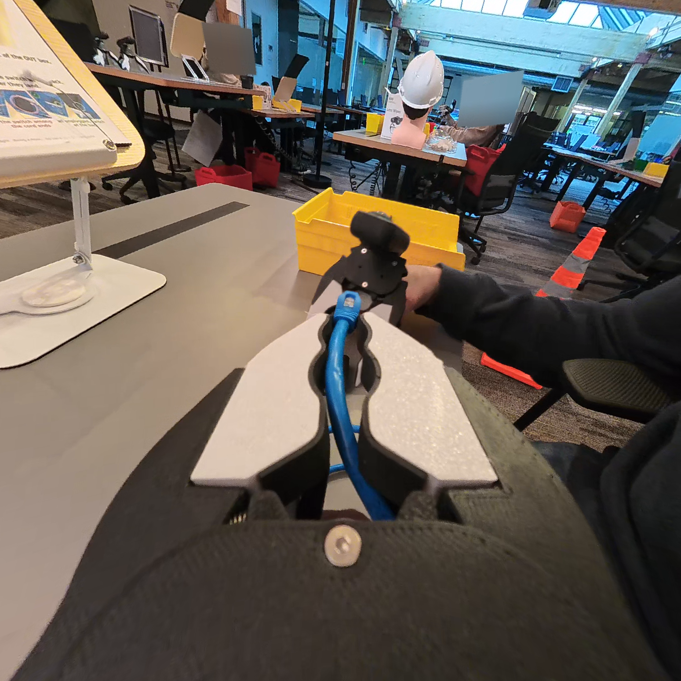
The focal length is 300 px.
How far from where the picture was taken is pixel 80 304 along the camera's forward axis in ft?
1.273

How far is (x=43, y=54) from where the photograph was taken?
0.343 metres

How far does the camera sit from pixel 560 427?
126.6 cm

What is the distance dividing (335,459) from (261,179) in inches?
143.33

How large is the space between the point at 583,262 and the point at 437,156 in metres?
0.889

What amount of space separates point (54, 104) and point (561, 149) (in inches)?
262.77

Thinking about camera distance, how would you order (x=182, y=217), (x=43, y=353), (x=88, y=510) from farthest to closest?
(x=182, y=217)
(x=43, y=353)
(x=88, y=510)

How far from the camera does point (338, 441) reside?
85 millimetres

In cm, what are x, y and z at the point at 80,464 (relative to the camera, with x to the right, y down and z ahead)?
(-21.2, 10.1, 24.5)

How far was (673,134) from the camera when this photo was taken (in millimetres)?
4732

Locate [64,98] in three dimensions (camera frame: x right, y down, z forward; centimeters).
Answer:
(-31.6, -27.7, 34.3)

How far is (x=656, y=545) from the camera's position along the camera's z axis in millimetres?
208

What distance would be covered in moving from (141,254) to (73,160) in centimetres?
20.8

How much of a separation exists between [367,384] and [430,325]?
0.383m

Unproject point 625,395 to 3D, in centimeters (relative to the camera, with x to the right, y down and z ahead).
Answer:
(29.3, 5.6, 29.9)

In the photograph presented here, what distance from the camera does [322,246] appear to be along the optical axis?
0.500 meters

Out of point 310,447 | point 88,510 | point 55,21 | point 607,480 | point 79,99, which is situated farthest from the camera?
point 55,21

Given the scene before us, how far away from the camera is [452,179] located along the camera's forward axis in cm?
231.8

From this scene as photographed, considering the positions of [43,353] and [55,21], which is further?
[55,21]

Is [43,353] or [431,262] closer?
[43,353]

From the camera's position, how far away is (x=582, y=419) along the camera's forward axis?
1316mm

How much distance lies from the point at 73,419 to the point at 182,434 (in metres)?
0.291

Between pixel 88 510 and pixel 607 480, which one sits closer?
pixel 88 510
